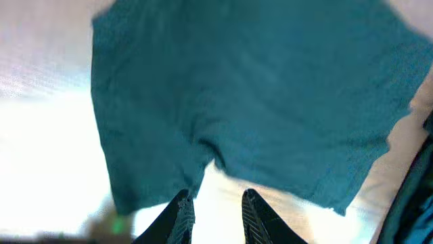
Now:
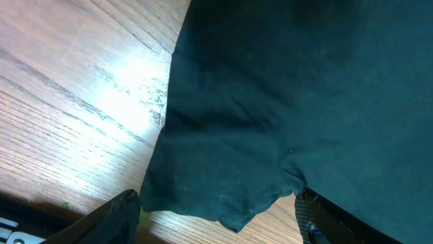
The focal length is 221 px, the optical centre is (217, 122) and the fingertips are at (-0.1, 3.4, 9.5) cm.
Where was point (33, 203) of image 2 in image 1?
[36, 242]
